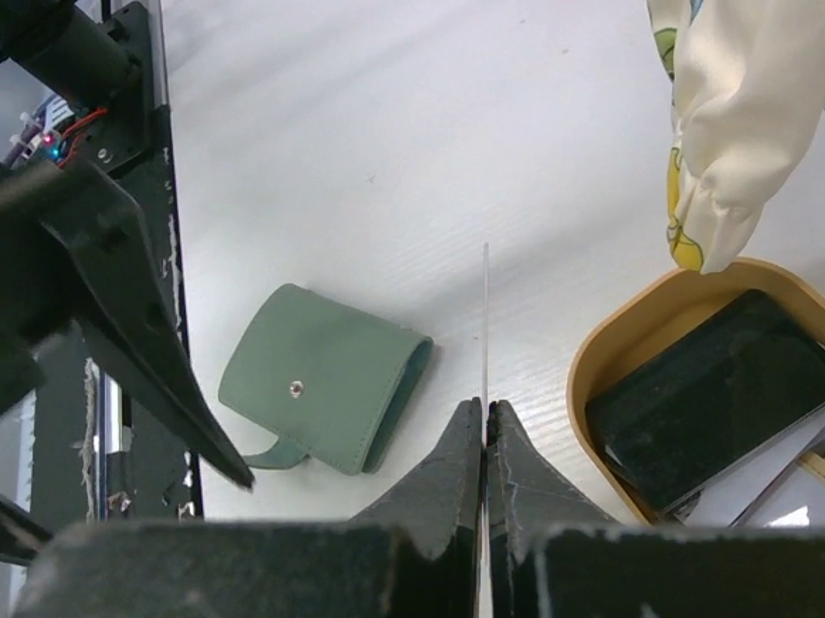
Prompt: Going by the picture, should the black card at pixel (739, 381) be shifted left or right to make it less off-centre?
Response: Left

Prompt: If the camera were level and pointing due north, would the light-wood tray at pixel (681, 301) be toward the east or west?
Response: East

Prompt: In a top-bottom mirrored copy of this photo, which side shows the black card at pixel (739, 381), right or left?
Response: Right

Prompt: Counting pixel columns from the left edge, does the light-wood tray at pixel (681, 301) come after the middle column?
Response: Yes

